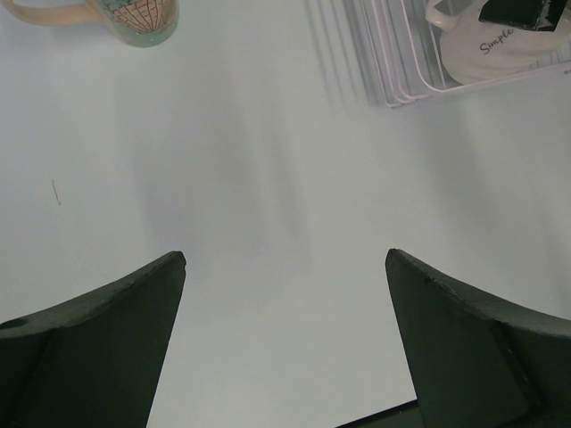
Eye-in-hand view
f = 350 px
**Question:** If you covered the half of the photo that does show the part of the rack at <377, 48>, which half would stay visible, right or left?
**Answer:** Left

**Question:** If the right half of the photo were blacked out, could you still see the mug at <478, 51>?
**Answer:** No

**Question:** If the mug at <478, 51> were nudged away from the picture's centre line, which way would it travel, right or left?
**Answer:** Right

